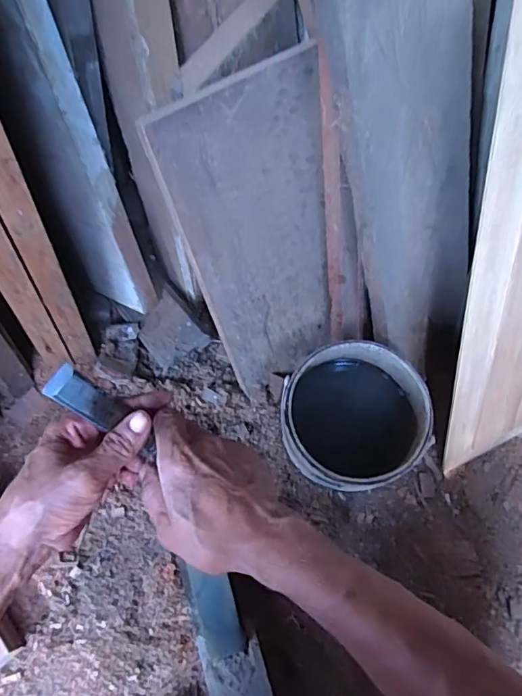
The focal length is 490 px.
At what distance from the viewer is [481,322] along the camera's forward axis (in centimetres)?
55.3

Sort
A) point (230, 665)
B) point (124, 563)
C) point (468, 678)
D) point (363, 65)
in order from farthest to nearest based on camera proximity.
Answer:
point (124, 563) > point (230, 665) > point (363, 65) > point (468, 678)

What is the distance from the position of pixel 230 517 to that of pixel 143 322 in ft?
1.82

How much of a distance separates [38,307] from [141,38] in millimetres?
338

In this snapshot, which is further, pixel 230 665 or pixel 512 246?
pixel 230 665

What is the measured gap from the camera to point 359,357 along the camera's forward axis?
0.67 metres

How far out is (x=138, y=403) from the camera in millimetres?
402

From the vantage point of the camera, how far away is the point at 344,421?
2.322 ft

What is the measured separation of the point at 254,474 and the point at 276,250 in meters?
0.36

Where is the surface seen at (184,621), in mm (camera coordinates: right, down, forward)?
(-105, 374, 674)

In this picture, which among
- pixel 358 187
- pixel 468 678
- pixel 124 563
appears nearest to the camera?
pixel 468 678

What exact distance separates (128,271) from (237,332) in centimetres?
20.7

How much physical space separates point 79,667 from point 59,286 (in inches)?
20.05

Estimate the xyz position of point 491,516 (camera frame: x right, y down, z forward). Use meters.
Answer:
(0.350, 0.256, 0.746)

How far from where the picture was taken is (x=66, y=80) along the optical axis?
1.852 feet

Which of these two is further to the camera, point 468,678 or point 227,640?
point 227,640

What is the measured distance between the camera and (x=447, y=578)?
0.70 meters

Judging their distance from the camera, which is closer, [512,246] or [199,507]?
[199,507]

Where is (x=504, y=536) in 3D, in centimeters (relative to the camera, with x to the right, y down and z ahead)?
(36.2, 28.0, 73.3)

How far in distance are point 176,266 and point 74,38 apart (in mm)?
363

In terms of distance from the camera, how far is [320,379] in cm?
70.8

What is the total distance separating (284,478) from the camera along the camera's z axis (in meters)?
0.76

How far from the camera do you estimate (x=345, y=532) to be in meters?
0.73
